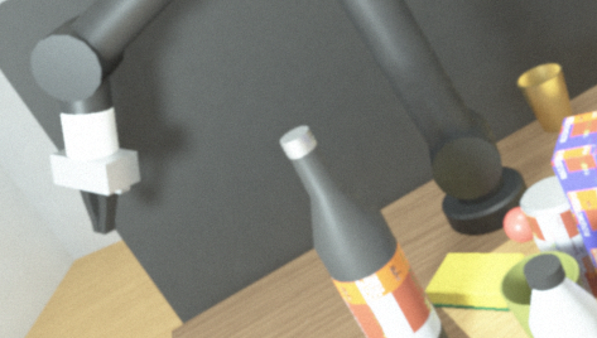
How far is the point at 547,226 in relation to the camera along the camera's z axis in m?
0.709

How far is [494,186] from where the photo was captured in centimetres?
90.9

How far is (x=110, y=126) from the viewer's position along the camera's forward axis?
0.985 metres

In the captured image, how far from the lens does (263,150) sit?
1182 millimetres

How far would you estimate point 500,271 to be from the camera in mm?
814

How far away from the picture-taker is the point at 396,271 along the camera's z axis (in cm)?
71.8

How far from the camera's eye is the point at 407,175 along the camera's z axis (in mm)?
1242

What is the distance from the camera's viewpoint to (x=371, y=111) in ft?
3.911

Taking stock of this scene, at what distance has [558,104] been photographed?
3.406ft

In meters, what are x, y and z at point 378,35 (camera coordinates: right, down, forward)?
(0.094, -0.156, 0.851)
